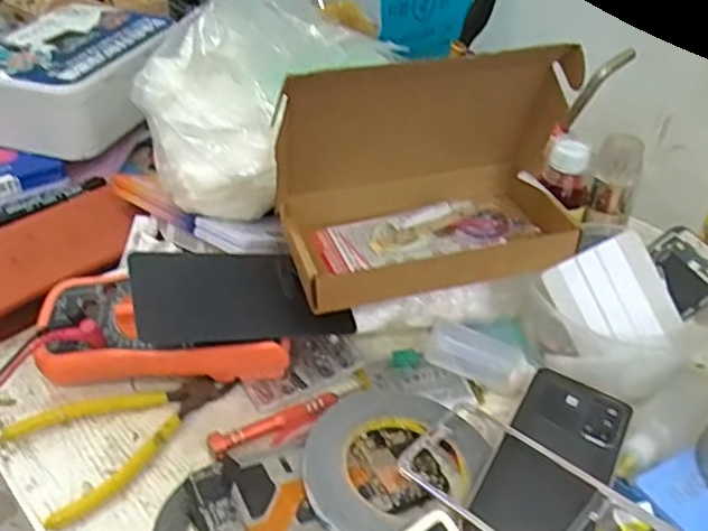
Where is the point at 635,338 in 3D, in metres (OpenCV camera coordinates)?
(0.201, 0.052, 0.489)

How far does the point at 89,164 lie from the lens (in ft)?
2.320

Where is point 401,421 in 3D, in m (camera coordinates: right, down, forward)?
(0.033, 0.107, 0.468)

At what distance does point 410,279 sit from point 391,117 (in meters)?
0.118

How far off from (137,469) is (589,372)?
321 millimetres

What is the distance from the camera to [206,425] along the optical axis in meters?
0.483

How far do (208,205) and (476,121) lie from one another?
0.223 meters

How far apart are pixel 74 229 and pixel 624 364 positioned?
48.1 cm

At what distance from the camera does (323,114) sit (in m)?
0.463

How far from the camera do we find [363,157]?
52.4 centimetres

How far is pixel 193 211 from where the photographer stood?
0.559 m

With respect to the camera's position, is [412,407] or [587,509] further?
[412,407]

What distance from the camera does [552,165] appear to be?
1.988ft

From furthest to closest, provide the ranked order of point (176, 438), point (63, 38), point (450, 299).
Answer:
1. point (63, 38)
2. point (450, 299)
3. point (176, 438)

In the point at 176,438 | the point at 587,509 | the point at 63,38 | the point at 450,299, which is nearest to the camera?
the point at 587,509

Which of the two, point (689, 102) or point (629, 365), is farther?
point (689, 102)

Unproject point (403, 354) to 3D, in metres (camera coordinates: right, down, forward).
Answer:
(0.039, 0.069, 0.532)

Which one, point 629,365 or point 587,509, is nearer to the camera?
point 587,509

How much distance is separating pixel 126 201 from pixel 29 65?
0.635 feet

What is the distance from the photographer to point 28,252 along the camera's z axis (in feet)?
1.953

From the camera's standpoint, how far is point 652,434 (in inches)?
18.20

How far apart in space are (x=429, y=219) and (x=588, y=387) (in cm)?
17.3

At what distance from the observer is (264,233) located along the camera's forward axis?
569 millimetres
